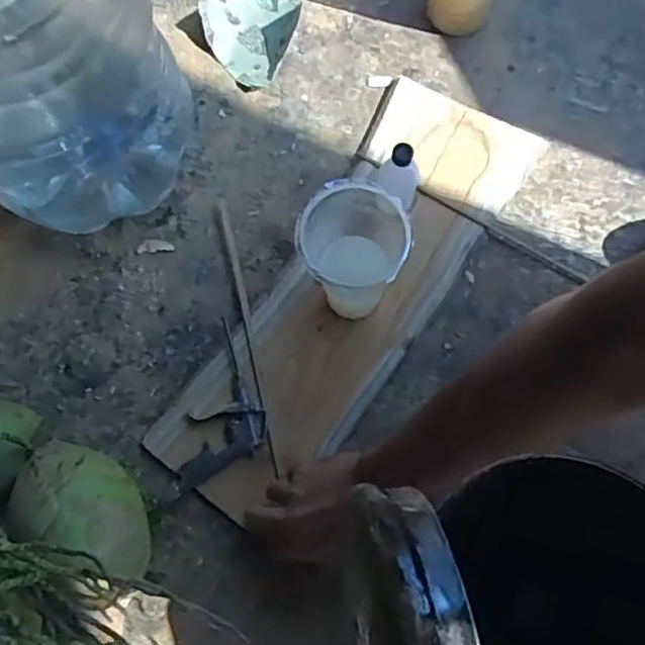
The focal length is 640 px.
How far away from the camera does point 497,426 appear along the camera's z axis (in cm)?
43.0

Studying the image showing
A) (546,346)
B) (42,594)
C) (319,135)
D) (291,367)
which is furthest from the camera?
(319,135)

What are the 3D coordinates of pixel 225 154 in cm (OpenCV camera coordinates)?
(-11.4, -19.9, 76.0)

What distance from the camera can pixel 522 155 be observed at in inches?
28.92

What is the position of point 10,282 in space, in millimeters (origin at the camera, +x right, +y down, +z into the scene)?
(-352, -45, 725)

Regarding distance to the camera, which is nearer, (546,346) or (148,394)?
(546,346)

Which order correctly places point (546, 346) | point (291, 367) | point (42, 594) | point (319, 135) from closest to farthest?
point (546, 346) → point (42, 594) → point (291, 367) → point (319, 135)

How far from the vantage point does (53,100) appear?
0.51 m

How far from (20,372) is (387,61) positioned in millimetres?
557

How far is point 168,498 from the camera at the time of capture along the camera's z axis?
65.2cm

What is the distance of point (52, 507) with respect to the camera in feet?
1.83

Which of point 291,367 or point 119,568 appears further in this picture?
point 291,367

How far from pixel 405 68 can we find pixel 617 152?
26.5cm

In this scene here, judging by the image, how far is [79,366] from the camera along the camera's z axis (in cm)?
70.0

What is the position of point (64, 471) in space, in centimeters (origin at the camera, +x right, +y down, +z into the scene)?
(-23.4, 13.5, 58.2)

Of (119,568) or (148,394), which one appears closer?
(119,568)

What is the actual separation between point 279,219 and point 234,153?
103 millimetres

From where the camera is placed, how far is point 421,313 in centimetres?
69.1

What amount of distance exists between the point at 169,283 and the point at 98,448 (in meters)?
0.19

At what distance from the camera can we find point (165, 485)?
654mm

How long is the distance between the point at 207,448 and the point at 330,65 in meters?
0.48

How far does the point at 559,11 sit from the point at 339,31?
271 millimetres

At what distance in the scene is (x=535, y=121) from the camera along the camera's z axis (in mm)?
745
